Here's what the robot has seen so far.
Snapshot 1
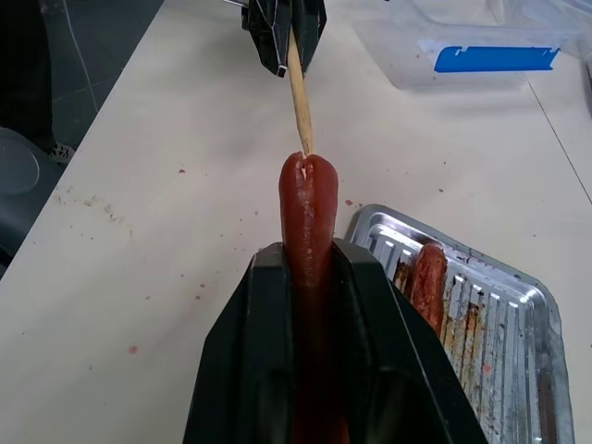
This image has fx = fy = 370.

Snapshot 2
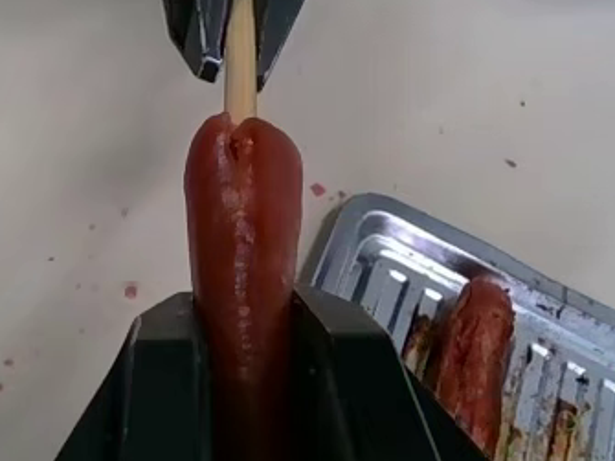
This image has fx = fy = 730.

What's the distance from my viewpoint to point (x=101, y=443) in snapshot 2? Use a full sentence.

The camera depth at point (x=101, y=443) in snapshot 2 is 2.6 inches.

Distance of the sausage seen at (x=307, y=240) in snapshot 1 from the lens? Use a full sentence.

The range from the camera to the sausage seen at (x=307, y=240) in snapshot 1 is 3.4 inches.

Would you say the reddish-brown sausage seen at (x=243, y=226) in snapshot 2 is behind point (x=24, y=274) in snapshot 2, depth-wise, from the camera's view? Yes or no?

no

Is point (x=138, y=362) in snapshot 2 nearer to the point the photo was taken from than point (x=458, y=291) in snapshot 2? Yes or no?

yes

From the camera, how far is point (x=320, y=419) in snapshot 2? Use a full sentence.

Point (x=320, y=419) in snapshot 2 has a depth from the camera of 2.8 inches.

